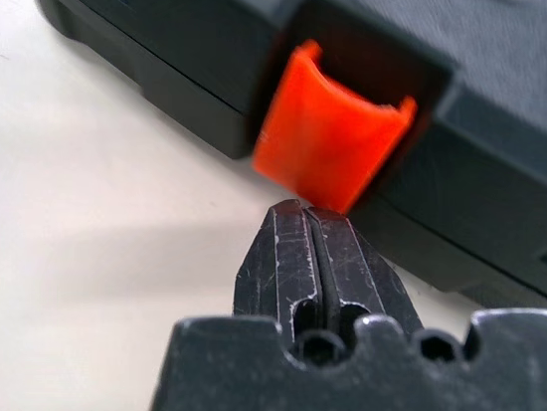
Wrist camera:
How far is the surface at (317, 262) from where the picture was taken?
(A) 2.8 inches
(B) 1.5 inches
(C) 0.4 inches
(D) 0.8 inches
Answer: A
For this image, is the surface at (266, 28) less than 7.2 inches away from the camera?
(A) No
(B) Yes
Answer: B
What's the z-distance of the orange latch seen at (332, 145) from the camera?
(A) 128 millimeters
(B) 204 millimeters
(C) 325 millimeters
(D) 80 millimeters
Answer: D
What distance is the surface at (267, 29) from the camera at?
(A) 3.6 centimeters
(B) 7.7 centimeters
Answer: B
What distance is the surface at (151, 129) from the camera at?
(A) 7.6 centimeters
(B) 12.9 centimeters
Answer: B
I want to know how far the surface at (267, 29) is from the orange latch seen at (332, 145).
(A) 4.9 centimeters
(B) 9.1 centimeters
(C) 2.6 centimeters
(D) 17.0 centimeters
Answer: C
